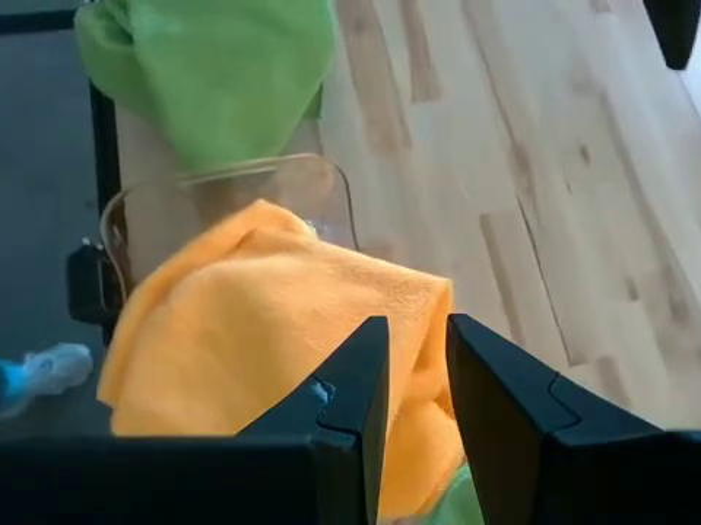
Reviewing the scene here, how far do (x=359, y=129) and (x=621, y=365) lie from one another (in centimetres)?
33.1

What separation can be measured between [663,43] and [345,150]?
27.8 cm

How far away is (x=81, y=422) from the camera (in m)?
1.190

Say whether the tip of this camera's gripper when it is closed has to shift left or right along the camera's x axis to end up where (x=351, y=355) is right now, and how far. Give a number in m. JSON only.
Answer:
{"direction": "left", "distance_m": 0.018}

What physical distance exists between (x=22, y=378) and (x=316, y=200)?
40.43 inches

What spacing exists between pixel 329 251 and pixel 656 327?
32.2 cm

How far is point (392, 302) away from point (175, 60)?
23.7 centimetres

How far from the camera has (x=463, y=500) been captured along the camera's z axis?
36.0 centimetres

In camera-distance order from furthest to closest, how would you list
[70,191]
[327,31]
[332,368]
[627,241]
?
[70,191] → [627,241] → [327,31] → [332,368]

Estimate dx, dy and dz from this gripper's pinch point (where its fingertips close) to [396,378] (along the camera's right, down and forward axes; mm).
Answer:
(8, 47, 156)

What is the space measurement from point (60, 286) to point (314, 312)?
1318mm

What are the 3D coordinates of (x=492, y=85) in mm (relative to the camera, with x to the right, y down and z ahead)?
(150, -186, 486)

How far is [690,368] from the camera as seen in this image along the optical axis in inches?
16.23

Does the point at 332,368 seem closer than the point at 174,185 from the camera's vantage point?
Yes

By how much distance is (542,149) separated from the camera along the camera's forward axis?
1.533 ft

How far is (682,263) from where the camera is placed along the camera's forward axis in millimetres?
438

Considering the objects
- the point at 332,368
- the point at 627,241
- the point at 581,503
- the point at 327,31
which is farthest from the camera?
the point at 627,241

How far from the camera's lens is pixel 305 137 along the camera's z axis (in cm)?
46.6

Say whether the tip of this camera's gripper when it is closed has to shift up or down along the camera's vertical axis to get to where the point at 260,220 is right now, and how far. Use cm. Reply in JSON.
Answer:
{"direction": "up", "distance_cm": 4.8}

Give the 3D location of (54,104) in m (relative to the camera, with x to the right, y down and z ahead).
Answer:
(-0.900, -0.485, 1.503)

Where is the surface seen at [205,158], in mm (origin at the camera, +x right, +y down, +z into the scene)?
(-115, -84, 389)

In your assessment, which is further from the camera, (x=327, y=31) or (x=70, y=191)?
(x=70, y=191)

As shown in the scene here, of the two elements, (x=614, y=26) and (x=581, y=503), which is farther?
(x=614, y=26)

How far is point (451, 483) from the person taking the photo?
373 mm

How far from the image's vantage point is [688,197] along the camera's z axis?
456 millimetres

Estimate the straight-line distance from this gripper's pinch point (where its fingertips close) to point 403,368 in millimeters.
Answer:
165

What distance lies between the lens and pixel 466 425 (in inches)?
3.56
